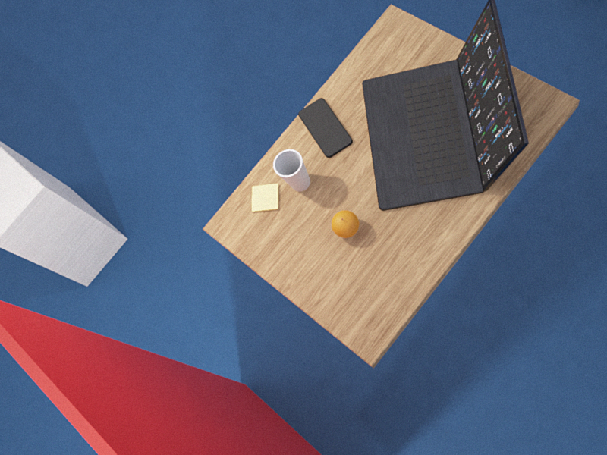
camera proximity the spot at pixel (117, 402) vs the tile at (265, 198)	the spot at pixel (117, 402)
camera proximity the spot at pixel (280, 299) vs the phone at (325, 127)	the phone at (325, 127)
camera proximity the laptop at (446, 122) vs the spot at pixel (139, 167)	the laptop at (446, 122)
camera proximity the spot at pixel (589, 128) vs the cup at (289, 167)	the cup at (289, 167)
